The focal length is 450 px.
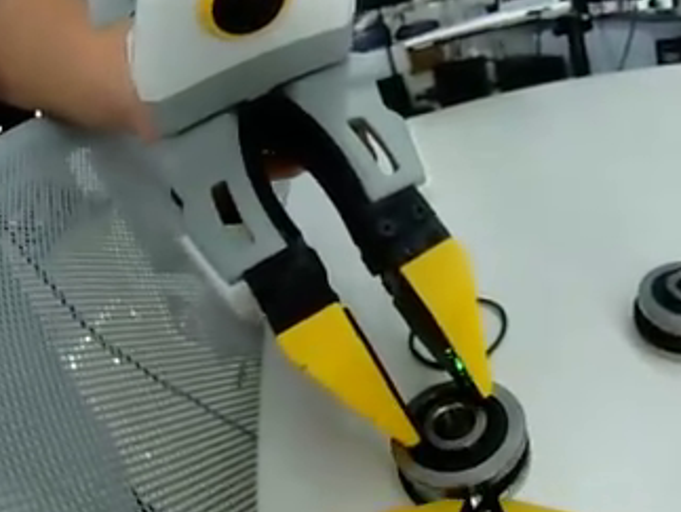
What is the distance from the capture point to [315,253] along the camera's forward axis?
0.432 ft

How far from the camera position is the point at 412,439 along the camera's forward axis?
11.7 centimetres

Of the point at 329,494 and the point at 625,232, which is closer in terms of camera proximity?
the point at 329,494

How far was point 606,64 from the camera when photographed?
61.77 inches

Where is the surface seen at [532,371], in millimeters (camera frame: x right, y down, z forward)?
(69, 43, 148)

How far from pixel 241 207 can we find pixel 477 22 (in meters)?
0.574

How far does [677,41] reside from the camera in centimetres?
130.6

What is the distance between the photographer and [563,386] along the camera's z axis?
0.447 feet

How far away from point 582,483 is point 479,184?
24.0 cm

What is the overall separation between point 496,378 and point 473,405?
0.118 feet

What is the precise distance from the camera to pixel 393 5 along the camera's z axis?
113.03 inches

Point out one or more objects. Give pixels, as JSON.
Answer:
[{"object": "rubber ring", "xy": [502, 312]}]

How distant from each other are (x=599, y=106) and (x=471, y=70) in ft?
8.520

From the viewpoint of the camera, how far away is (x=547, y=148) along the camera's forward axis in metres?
0.333

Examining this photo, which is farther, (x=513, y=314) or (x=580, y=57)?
(x=580, y=57)

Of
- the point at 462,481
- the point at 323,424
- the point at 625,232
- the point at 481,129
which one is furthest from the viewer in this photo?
the point at 481,129

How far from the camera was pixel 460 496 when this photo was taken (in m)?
0.107

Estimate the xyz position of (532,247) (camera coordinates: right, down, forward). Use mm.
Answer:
(99, -5, 217)
